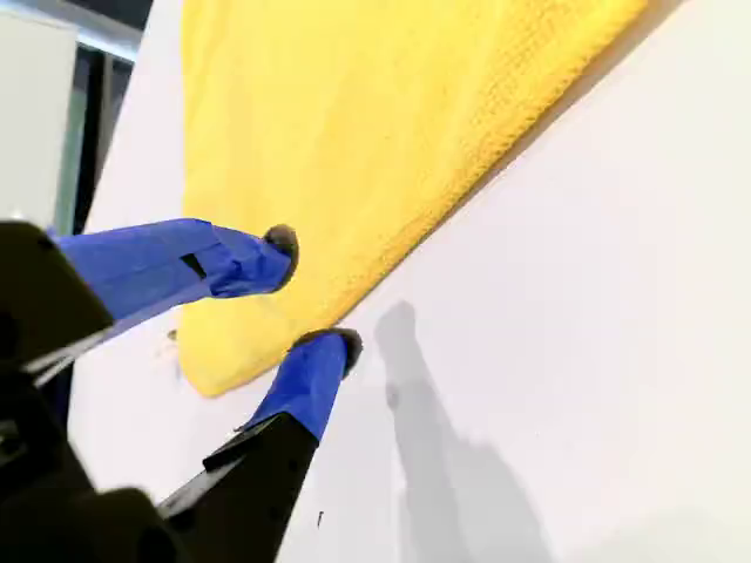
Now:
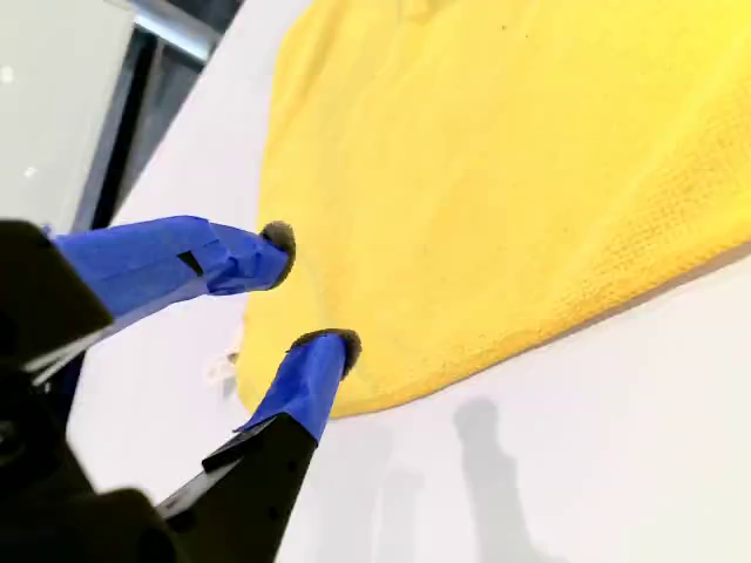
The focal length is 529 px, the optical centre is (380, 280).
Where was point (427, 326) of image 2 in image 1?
[331, 244]
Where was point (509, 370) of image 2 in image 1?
[411, 266]
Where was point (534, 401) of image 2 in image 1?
[436, 292]
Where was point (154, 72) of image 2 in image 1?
[106, 86]
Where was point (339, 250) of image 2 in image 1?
[249, 192]
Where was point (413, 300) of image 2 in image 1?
[316, 221]
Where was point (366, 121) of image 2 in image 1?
[258, 50]
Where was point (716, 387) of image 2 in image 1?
[610, 217]
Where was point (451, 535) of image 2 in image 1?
[376, 460]
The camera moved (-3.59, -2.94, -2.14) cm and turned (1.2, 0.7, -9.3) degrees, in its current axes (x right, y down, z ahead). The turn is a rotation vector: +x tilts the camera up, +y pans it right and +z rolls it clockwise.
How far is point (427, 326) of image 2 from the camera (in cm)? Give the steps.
Same point in image 1: (331, 244)
Lens distortion: small
With the camera's turn undone = (331, 244) rotated by (-1.2, -0.7, 9.3) degrees = (330, 247)
Disparity in x = 330 - 427 = -97 px
Pixels from centre = 330 - 380 = -50 px
Depth = (focal length · move right - pixels from centre · move ahead) / disparity = (529 · (-3.59) - (-50) · (-2.14)) / (-97) = (-1899.11 - 107) / (-97) = -2006.11 / (-97) = 20.7 cm
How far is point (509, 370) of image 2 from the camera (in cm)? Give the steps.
Same point in image 1: (411, 266)
Lens distortion: small
With the camera's turn undone = (411, 266) rotated by (-1.2, -0.7, 9.3) degrees = (405, 282)
Disparity in x = 405 - 509 = -104 px
Pixels from centre = 405 - 380 = 25 px
Depth = (focal length · move right - pixels from centre · move ahead) / disparity = (529 · (-3.59) - 25 · (-2.14)) / (-104) = (-1899.11 - (-53.5)) / (-104) = -1845.61 / (-104) = 17.7 cm
